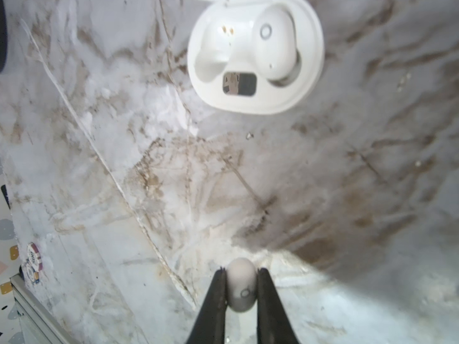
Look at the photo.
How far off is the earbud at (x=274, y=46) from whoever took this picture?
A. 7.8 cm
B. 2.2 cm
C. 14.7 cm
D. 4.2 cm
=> A
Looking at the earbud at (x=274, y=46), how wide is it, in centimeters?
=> 1.6 cm
